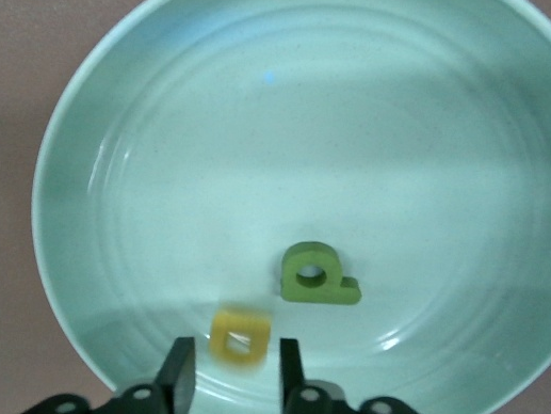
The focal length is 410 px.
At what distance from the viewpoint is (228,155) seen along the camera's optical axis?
0.497 feet

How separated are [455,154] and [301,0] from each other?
0.076m

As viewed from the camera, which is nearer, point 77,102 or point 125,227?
point 77,102

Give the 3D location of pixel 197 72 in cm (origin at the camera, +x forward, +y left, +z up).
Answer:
(13.8, 2.6, 4.5)

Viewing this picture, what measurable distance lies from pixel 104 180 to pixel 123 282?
4.4 centimetres

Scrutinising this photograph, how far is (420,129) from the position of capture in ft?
0.485

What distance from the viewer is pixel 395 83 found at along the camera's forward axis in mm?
141

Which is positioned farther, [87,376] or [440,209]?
[87,376]

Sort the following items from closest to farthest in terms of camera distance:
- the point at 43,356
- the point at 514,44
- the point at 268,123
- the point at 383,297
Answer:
the point at 514,44 → the point at 268,123 → the point at 383,297 → the point at 43,356

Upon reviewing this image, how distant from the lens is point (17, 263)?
0.176 m

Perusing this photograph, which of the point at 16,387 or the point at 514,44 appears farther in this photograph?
the point at 16,387

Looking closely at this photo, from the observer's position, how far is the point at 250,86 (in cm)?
14.2

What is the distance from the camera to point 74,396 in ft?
0.374

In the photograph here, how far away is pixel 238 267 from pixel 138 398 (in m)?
0.067

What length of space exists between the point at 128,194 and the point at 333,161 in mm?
78

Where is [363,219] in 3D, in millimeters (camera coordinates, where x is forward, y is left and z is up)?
(162, -34, -5)

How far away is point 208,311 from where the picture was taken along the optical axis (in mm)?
176

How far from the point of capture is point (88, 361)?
158 millimetres

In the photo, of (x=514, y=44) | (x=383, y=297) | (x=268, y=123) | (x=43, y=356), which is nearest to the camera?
(x=514, y=44)

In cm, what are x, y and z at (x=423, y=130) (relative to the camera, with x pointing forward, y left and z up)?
(14.8, -5.3, 2.7)

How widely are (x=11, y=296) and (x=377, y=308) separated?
164 millimetres

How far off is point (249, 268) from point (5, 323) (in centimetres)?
12.2

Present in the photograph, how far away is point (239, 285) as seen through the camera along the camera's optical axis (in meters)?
0.172
